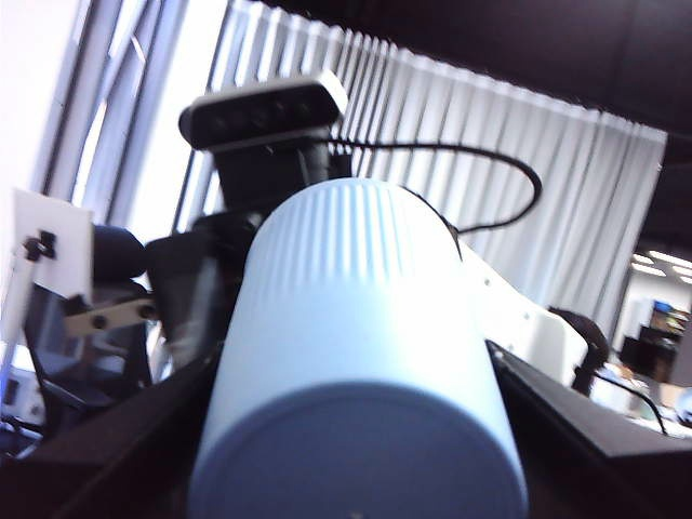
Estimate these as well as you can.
i need the depth for the pale blue ribbed cup @ [357, 314]
Answer:
I'd say 3.6 inches.
Which one's further back, the spot at [66, 448] or the spot at [76, 384]?
Answer:
I think the spot at [76, 384].
Estimate the distance between the camera and the spot at [237, 356].
Answer:
Looks like 3.7 inches.
Camera-to-spot at [307, 280] range?
Answer:
It's 4.1 inches away.
Find the distance between the spot at [381, 467] and the camera.
Answer:
Maybe 3.2 inches.
What's the camera depth reading for the spot at [223, 404]?
Answer:
The spot at [223, 404] sits about 3.4 inches away.
Any idea how far the spot at [66, 448] is from the spot at [381, 467]?
Answer:
Close to 2.0 inches.
how far away is the spot at [465, 468] from the camera in this shot
Answer:
That's 3.2 inches.
